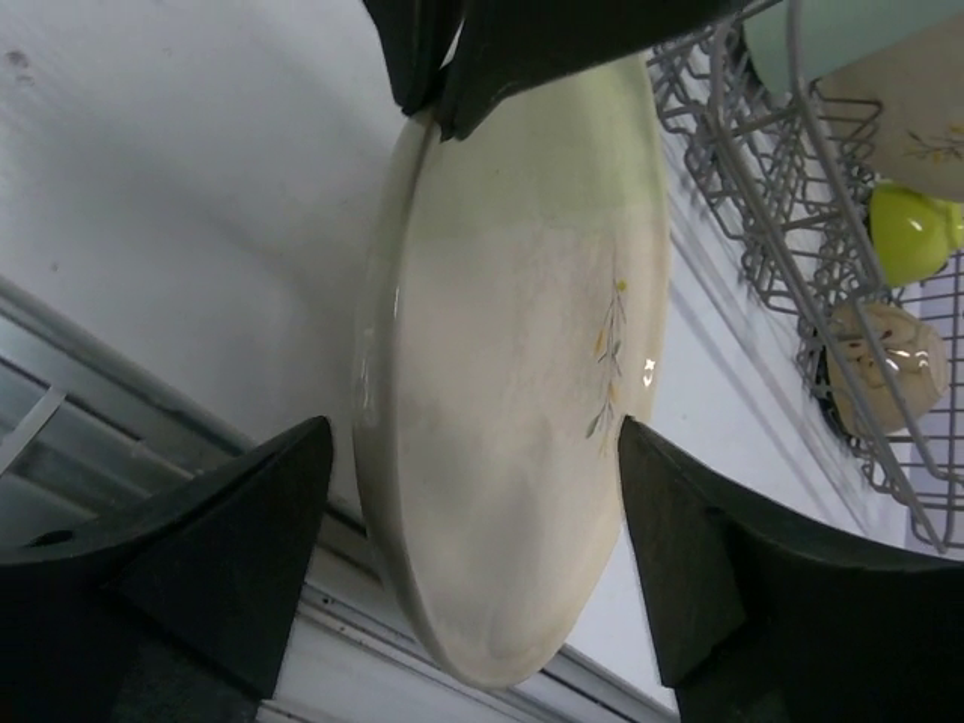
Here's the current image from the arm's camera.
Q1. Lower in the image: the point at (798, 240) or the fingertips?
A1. the fingertips

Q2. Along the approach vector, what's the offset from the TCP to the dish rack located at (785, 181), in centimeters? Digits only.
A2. 31.7

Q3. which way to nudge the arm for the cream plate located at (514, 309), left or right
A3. right

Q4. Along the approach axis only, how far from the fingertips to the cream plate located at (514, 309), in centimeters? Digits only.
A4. 3.7

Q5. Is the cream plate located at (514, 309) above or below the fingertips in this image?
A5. above

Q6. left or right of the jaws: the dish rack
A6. right

